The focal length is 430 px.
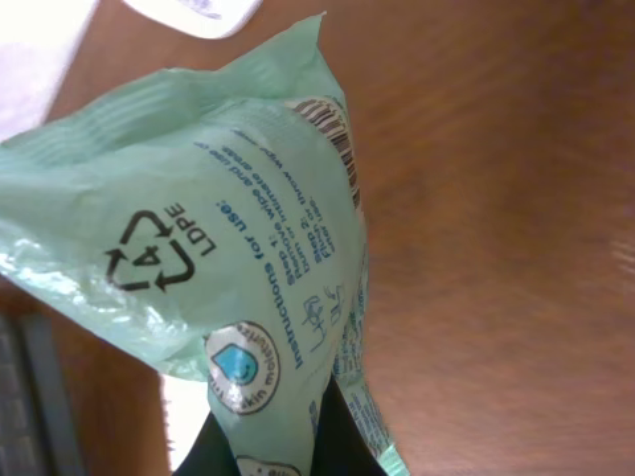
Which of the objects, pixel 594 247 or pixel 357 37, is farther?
pixel 357 37

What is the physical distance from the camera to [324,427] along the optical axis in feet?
0.221

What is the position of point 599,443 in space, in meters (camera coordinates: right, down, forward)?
(0.086, 0.063, 0.136)

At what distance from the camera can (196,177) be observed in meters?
0.068

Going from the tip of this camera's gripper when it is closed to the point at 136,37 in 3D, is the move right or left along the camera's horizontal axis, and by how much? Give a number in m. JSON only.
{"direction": "left", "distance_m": 0.110}

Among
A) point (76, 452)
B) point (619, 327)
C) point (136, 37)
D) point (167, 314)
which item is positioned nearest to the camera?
point (167, 314)

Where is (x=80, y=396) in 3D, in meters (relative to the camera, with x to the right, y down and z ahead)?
(-0.236, 0.157, 0.408)

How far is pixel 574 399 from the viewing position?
0.457 ft

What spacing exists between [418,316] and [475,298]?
0.024 m

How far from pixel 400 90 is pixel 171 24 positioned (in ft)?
0.525

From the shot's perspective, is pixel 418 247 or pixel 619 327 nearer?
pixel 619 327

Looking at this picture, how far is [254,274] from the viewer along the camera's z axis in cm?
6.6

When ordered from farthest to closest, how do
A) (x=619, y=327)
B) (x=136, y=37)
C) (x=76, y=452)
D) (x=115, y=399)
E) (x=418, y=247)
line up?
(x=76, y=452) > (x=115, y=399) > (x=136, y=37) > (x=418, y=247) > (x=619, y=327)

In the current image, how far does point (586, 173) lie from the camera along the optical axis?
13.0 centimetres

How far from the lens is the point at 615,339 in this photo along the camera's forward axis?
0.429 ft

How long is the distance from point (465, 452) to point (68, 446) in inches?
16.60

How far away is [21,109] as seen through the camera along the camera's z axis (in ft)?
1.357

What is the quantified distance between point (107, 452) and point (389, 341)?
33.8cm

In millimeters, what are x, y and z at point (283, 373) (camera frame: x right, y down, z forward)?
(-5, 21, 67)

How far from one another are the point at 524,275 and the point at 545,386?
3.7 centimetres

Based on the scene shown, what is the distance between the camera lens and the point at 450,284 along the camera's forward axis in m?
0.160

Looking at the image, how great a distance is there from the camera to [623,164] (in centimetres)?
12.5

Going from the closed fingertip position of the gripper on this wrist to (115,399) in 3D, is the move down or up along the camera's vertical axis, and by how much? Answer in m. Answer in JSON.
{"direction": "down", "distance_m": 0.105}

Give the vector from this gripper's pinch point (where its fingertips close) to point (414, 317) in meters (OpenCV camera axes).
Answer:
(0.046, -0.003, 0.075)

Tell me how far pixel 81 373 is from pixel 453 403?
0.371m

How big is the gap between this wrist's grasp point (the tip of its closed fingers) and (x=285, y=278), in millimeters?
37

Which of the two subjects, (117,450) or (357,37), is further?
(117,450)
